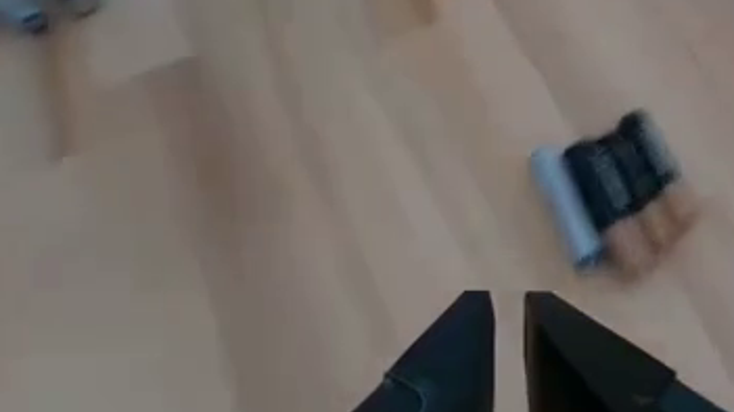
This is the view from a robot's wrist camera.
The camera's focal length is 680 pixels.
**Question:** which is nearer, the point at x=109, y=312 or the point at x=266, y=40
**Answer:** point at x=109, y=312

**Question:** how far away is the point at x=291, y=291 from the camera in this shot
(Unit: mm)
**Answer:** 231

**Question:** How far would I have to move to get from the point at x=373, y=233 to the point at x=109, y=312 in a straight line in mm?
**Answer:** 93

